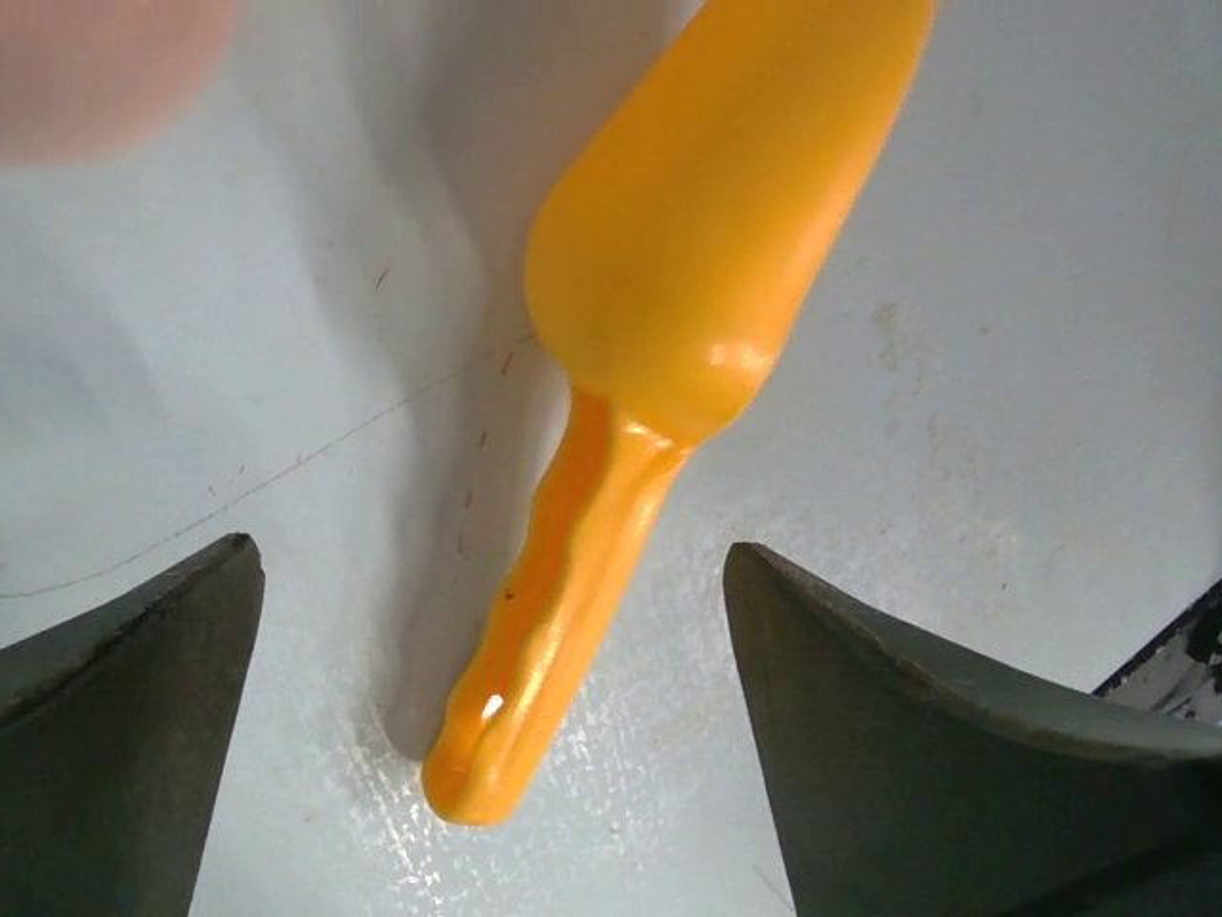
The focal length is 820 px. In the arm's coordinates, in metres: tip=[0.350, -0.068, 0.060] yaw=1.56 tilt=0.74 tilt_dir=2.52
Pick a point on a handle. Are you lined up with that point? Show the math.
Handle: pixel (617, 463)
Going straight down, the gripper lands at: (391, 482)
Error right in the image ≈ 0.039 m
Error up in the image ≈ 0.008 m
Image right, in the arm's axes = (cos(yaw), sin(yaw)) = (cos(1.56), sin(1.56)) = (0.011, 1.000)
Image up, in the arm's axes = (-sin(yaw), cos(yaw)) = (-1.000, 0.011)
Move = error right * image right + error up * image up = 0.039 * (0.011, 1.000) + 0.008 * (-1.000, 0.011) = (-0.008, 0.039) m
Target = tip + move = (0.350, -0.068) + (-0.008, 0.039) = (0.342, -0.029) m
Distance to move = sqrt((-0.008)^2 + 0.039^2) = 0.040 m
Lined up (within 0.02 m)? 0.040 >= 0.02, so no
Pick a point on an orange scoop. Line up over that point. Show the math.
Orange scoop: pixel (695, 209)
Going straight down, the gripper lands at: (391, 482)
Error right in the image ≈ 0.042 m
Error up in the image ≈ 0.060 m
Image right, in the arm's axes = (cos(yaw), sin(yaw)) = (cos(1.56), sin(1.56)) = (0.011, 1.000)
Image up, in the arm's axes = (-sin(yaw), cos(yaw)) = (-1.000, 0.011)
Move = error right * image right + error up * image up = 0.042 * (0.011, 1.000) + 0.060 * (-1.000, 0.011) = (-0.060, 0.043) m
Target = tip + move = (0.350, -0.068) + (-0.060, 0.043) = (0.290, -0.025) m
Distance to move = sqrt((-0.060)^2 + 0.043^2) = 0.074 m
Lined up before moving (within 0.02 m)? 0.074 >= 0.02, so no
